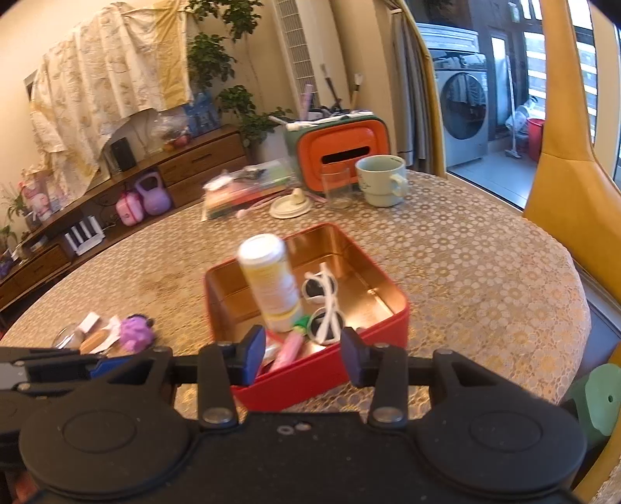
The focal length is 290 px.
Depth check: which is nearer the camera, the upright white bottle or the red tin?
the red tin
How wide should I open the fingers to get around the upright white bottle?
4cm
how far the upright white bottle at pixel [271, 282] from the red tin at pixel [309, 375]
9cm
